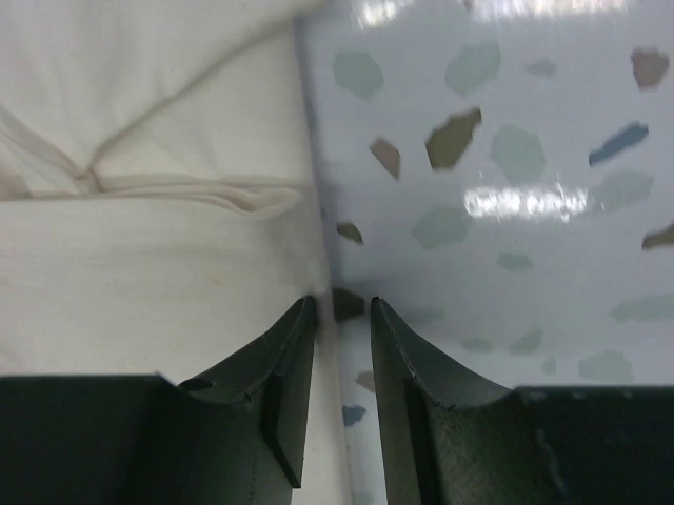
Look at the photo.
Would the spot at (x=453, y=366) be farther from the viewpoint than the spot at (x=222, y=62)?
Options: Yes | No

No

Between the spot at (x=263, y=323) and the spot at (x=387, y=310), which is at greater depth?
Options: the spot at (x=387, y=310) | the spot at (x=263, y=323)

the spot at (x=263, y=323)

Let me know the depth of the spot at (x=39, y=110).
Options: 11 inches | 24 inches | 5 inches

5 inches

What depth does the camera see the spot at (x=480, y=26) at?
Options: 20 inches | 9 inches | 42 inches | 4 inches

4 inches

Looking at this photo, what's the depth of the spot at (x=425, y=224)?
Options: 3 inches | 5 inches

5 inches

